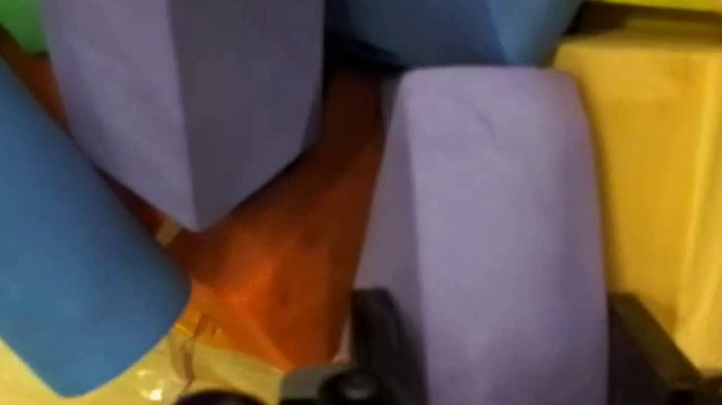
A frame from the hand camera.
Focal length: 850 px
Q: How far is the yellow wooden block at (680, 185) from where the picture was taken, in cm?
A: Approx. 16.3 centimetres.
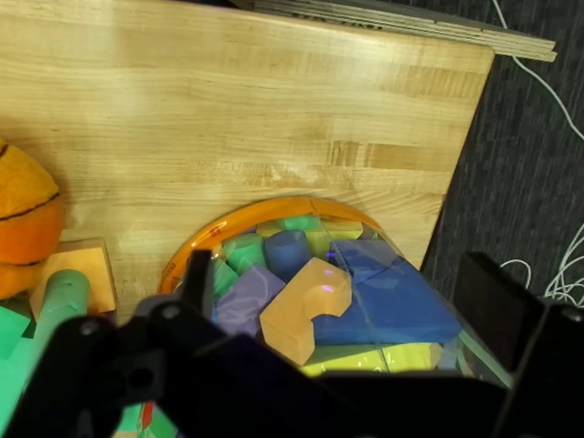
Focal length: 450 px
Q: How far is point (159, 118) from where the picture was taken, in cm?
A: Approx. 39.4 centimetres.
